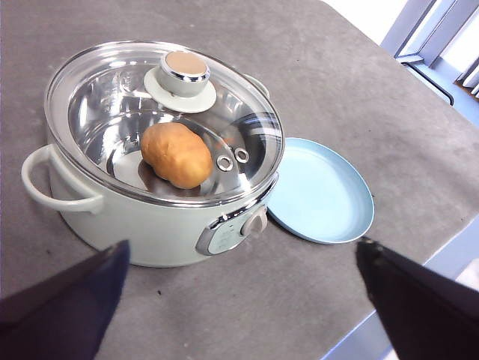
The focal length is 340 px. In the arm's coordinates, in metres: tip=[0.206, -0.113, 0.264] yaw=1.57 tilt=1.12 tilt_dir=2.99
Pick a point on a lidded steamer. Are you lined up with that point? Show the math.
Lidded steamer: at (161, 203)
Spot straight below the gripper: below the image
Error right in the image ≈ -0.037 m
Error up in the image ≈ 0.108 m
Image right, in the arm's axes = (cos(yaw), sin(yaw)) = (cos(1.57), sin(1.57)) = (0.001, 1.000)
Image up, in the arm's axes = (-sin(yaw), cos(yaw)) = (-1.000, 0.001)
Move = error right × image right + error up × image up = -0.037 × (0.001, 1.000) + 0.108 × (-1.000, 0.001) = (-0.108, -0.037) m
Target = tip + move = (0.206, -0.113) + (-0.108, -0.037) = (0.098, -0.150) m
Length of the move = √((-0.108)² + (-0.037)²) = 0.114 m
Lined up (within 0.02 m)? 0.114 ≥ 0.02, so no
